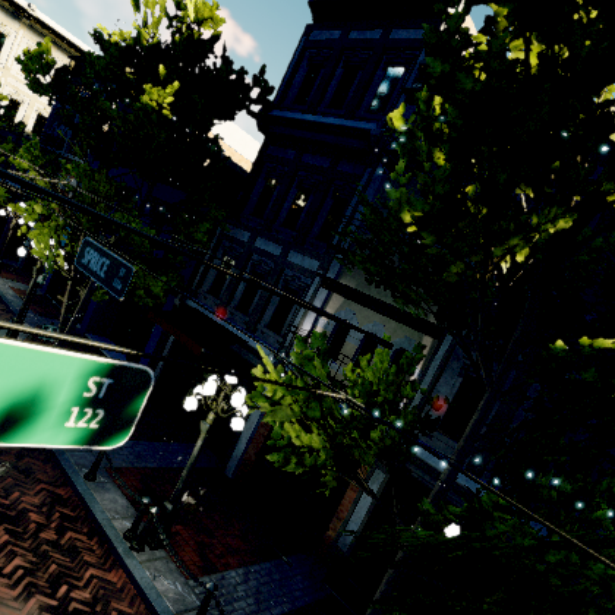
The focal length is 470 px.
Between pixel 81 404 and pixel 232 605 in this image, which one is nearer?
pixel 81 404

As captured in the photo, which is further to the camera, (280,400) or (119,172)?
(119,172)

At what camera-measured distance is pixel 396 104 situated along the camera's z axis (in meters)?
13.1

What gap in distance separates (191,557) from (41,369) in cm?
824

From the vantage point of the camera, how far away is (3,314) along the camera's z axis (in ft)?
59.7

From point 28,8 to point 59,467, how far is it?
30.2 metres

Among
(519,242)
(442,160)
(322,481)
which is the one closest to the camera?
(519,242)

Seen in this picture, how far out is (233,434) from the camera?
1362cm

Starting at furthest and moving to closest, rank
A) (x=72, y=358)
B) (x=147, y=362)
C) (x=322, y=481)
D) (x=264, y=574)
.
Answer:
1. (x=147, y=362)
2. (x=264, y=574)
3. (x=322, y=481)
4. (x=72, y=358)

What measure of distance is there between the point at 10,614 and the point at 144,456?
5.72m

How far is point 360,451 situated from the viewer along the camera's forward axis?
213 inches

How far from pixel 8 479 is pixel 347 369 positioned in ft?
22.6

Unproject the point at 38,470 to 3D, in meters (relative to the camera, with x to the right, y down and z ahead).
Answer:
(-5.60, 3.44, 9.56)

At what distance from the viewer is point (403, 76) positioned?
13.4 meters

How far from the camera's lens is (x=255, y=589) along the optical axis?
8.60 m

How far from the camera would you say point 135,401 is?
7.89 ft

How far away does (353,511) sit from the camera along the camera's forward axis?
1042 centimetres

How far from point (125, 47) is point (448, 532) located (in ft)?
47.6

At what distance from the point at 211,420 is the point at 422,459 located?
14.6 ft

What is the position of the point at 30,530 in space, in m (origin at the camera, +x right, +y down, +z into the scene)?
(-4.78, 3.87, 7.80)

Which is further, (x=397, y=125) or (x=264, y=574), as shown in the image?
(x=264, y=574)

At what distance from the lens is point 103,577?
7.47 metres

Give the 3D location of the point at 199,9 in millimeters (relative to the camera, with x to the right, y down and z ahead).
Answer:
(-2591, -7107, 12155)
